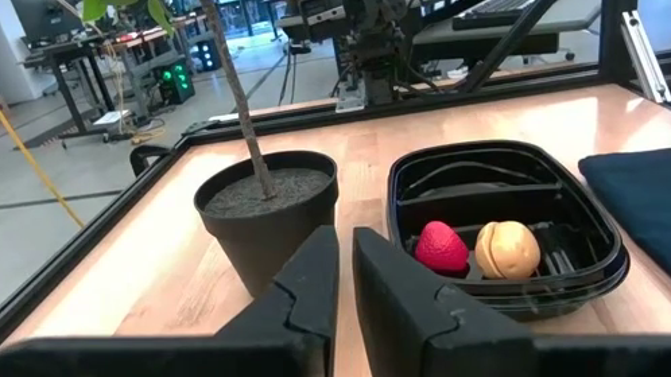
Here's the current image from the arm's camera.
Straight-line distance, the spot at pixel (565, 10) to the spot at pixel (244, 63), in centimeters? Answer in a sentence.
distance from the spot at pixel (565, 10) to the spot at pixel (244, 63) is roughly 445.1 cm

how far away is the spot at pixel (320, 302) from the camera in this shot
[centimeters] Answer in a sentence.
Looking through the camera, the spot at pixel (320, 302) is about 6.9 cm away.

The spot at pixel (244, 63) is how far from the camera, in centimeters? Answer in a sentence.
The distance from the camera to the spot at pixel (244, 63) is 493.4 cm.

